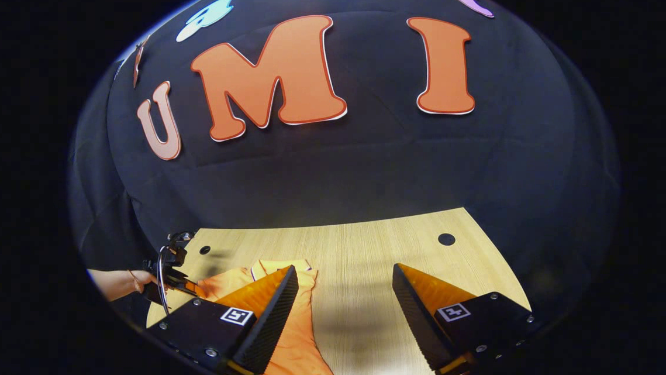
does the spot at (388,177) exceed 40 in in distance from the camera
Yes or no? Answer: no
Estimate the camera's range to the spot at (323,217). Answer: The distance from the camera to the spot at (323,217) is 57.8 cm.
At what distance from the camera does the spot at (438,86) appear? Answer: The spot at (438,86) lies at roughly 29.8 cm from the camera.
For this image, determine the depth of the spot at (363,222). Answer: The camera is separated from the spot at (363,222) by 60.2 cm.
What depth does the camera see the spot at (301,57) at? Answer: The camera sees the spot at (301,57) at a depth of 28.0 cm.
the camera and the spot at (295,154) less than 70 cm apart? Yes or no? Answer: yes
